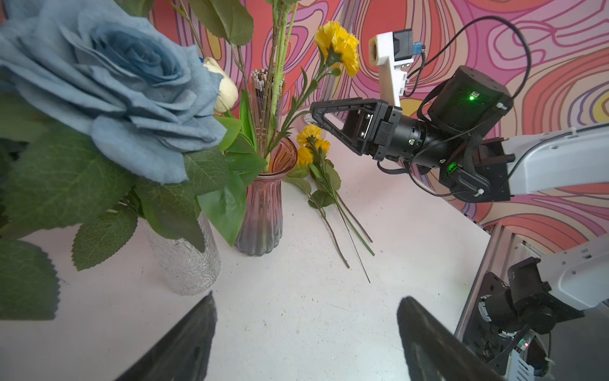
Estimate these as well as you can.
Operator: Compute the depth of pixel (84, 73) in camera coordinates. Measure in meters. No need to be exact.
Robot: 0.08m
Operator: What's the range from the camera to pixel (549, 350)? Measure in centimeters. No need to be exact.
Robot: 41cm
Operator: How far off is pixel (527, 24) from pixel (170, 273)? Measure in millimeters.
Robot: 818mm
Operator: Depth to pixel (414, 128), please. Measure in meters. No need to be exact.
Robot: 0.29m
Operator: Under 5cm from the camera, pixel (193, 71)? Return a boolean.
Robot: false
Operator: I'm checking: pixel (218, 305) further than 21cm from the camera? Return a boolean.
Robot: true
